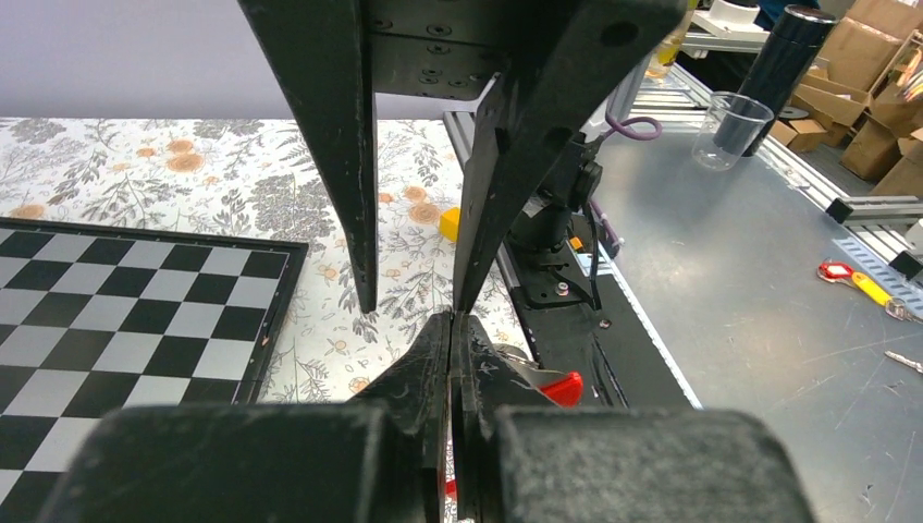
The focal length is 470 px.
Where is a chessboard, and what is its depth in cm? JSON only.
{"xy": [143, 311], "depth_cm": 38.2}
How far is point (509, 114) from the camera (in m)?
0.118
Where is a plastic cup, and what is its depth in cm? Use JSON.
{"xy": [738, 114], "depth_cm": 69.1}
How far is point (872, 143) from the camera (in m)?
2.515
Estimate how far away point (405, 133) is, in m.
0.683
